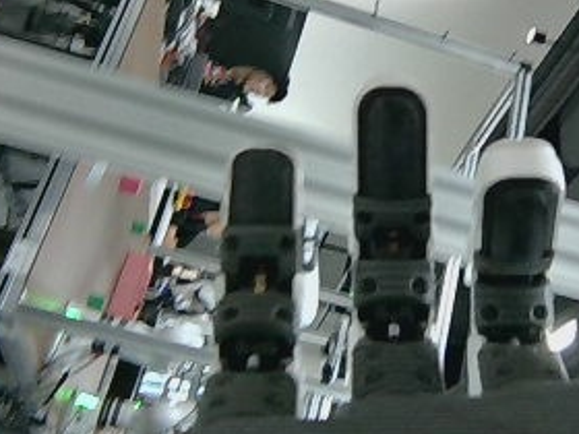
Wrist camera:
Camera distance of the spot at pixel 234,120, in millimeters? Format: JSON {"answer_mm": 680}
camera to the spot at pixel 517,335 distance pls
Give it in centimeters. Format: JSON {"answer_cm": 21.4}
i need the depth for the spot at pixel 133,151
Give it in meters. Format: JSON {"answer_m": 0.673}
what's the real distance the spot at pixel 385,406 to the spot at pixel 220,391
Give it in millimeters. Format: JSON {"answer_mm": 75}
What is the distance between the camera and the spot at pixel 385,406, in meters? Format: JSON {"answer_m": 0.122}
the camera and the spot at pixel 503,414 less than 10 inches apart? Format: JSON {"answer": true}
